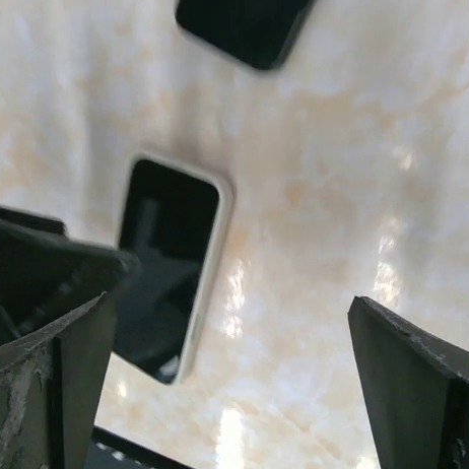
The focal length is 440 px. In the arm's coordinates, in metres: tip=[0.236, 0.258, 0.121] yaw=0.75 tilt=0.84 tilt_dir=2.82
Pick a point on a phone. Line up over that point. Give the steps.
Phone: pixel (179, 195)
Going straight down, the gripper lands at: (328, 254)
Offset right in the picture ≈ -0.091 m
Offset up in the picture ≈ 0.031 m
Picture right, in the arm's axes = (cos(yaw), sin(yaw)) = (cos(0.75), sin(0.75)) = (0.732, 0.682)
Picture up, in the arm's axes = (-sin(yaw), cos(yaw)) = (-0.682, 0.732)
Move = offset right · picture right + offset up · picture up = -0.091 · (0.732, 0.682) + 0.031 · (-0.682, 0.732) = (-0.088, -0.039) m
New position = tip + move = (0.236, 0.258) + (-0.088, -0.039) = (0.148, 0.219) m
Length of the move = √((-0.088)² + (-0.039)²) = 0.096 m
Lined up to begin with (within 0.02 m)? 0.096 ≥ 0.02, so no
